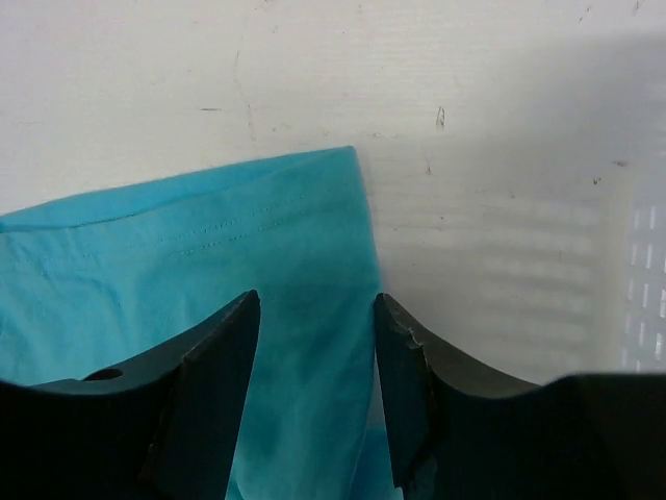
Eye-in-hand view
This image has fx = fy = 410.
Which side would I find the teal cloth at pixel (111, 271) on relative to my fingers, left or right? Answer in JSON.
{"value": "left"}
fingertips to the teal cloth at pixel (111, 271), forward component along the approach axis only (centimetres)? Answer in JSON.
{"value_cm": 1.8}
